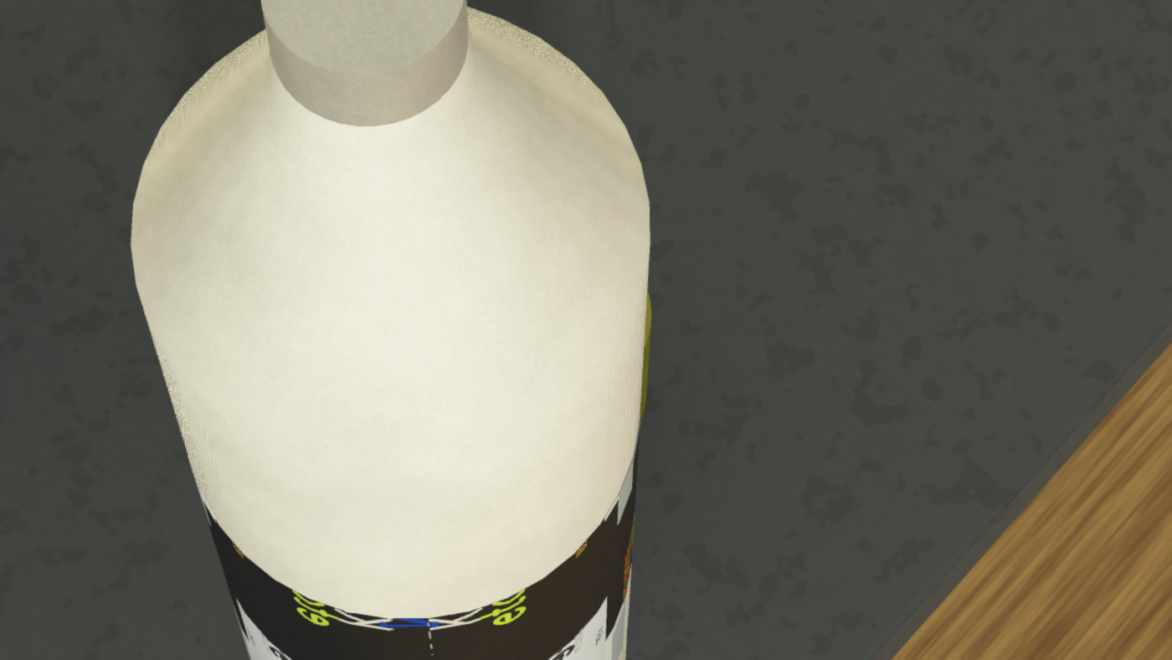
### Out of pixel (161, 199) and pixel (584, 656), which one is the farther away? Format: JSON
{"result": "pixel (584, 656)"}

### How far back from the lens is pixel (916, 231), in mm? Format: JSON
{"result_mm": 768}

### If I'm looking through this camera, how far away is pixel (269, 631), in mm? Format: JSON
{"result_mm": 604}

### Depth of pixel (373, 564) from the viewer, in mm? Format: JSON
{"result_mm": 535}

### What is the distance between the camera and pixel (1128, 458), in mm? Format: JSON
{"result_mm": 1607}

### What's the depth to pixel (76, 446), in mm? Format: JSON
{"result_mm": 742}

